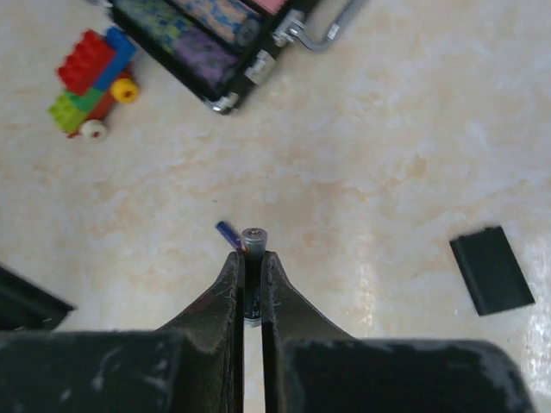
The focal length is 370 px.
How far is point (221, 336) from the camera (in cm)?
7.1
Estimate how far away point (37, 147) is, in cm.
50.5
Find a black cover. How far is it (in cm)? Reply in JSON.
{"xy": [497, 287], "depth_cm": 28.1}
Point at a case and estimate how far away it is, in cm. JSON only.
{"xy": [216, 40], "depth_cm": 36.4}
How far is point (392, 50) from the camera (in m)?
0.332
